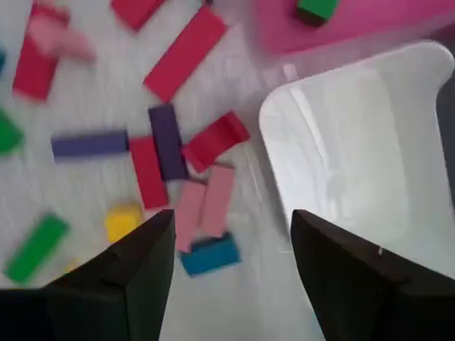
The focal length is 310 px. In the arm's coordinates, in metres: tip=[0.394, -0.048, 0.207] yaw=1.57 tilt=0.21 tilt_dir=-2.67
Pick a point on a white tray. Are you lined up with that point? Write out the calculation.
White tray: at (357, 162)
Where the gripper would land: (235, 154)
Offset right in the image ≈ 0.120 m
Offset up in the image ≈ -0.006 m
Image right, in the arm's axes = (cos(yaw), sin(yaw)) = (cos(1.57), sin(1.57)) = (0.001, 1.000)
Image up, in the arm's axes = (-sin(yaw), cos(yaw)) = (-1.000, 0.001)
Move = offset right · image right + offset up · image up = 0.120 · (0.001, 1.000) + (-0.006) · (-1.000, 0.001) = (0.006, 0.120) m
Goal = tip + move = (0.394, -0.048) + (0.006, 0.120) = (0.400, 0.072) m
Length of the move = √(0.006² + 0.120²) = 0.120 m
Lined up (within 0.02 m)? 0.120 ≥ 0.02, so no
